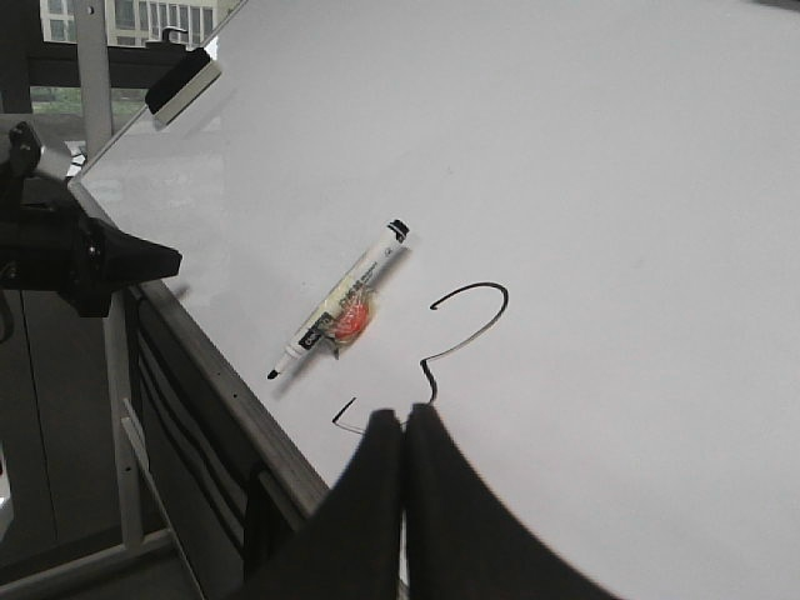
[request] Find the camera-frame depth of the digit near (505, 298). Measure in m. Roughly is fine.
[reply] Its depth is about 0.36 metres.
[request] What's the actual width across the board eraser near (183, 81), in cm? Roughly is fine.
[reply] I'd estimate 5 centimetres.
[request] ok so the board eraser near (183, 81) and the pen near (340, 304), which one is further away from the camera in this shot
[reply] It's the board eraser.
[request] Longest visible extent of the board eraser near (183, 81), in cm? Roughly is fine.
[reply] About 11 centimetres.
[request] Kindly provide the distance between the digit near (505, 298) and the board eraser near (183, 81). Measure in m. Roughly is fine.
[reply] ~0.63 metres
